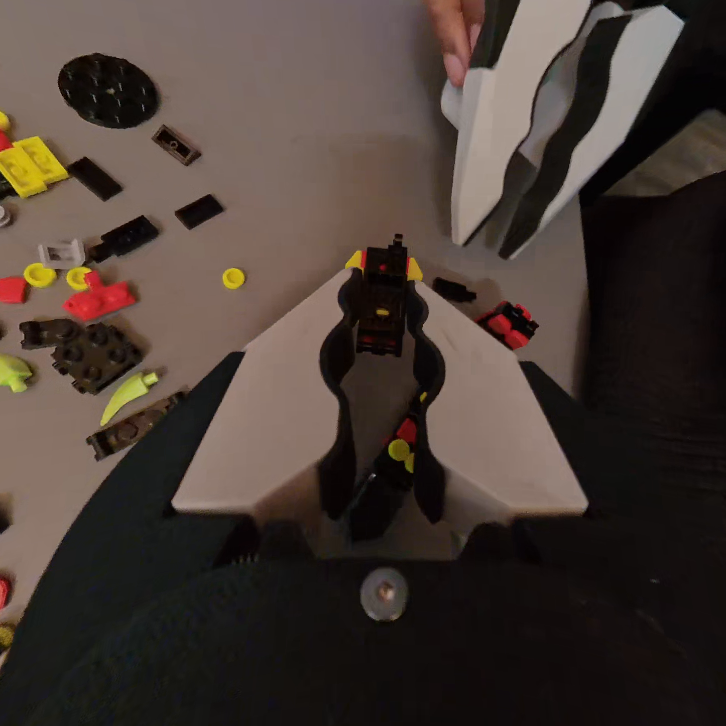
- distance camera to the black round plate seen at 108,90: 0.155 meters
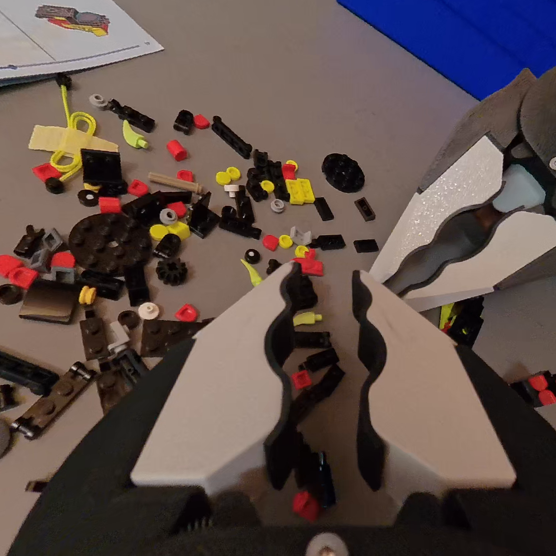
- distance camera to the grey table seen at 275,37: 0.308 meters
